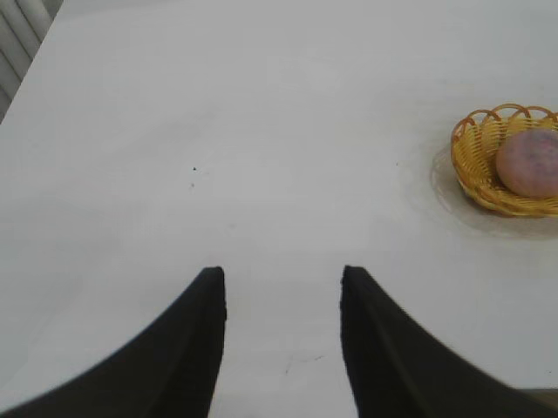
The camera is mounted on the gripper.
**Question:** depth from camera for the surface at (107, 20)
I need it in mm. Just the number.
**Answer:** 549

**Question:** What's the camera's distance to the surface at (230, 292), in mm? Just the number.
**Answer:** 354

**Question:** At what distance from the camera does the surface at (495, 310) appear, in mm? Just the number.
**Answer:** 354

**Question:** what is distance between the surface at (495, 310) and the surface at (302, 233)
I need it in mm. Just the number.
**Answer:** 163

